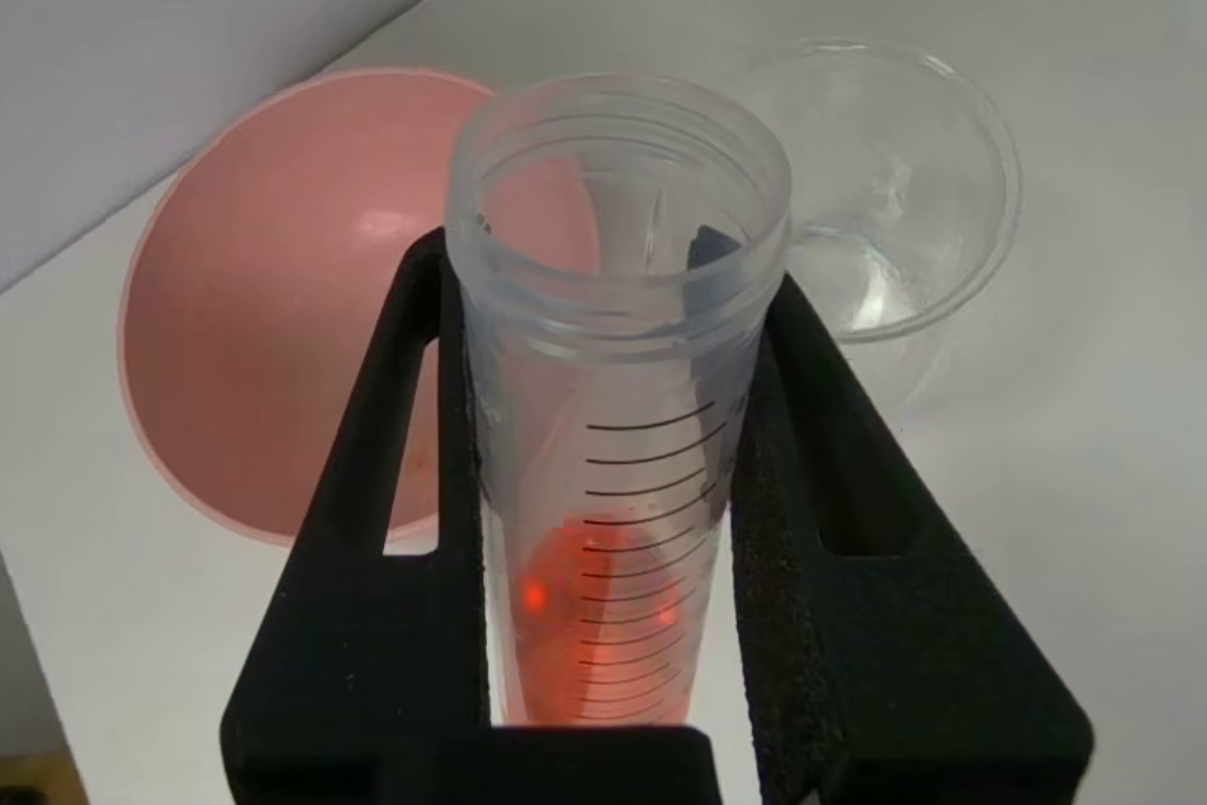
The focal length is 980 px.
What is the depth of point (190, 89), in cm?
38.1
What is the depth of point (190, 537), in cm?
35.6
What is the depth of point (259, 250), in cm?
33.9
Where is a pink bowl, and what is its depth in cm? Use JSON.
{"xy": [291, 217], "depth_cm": 34.1}
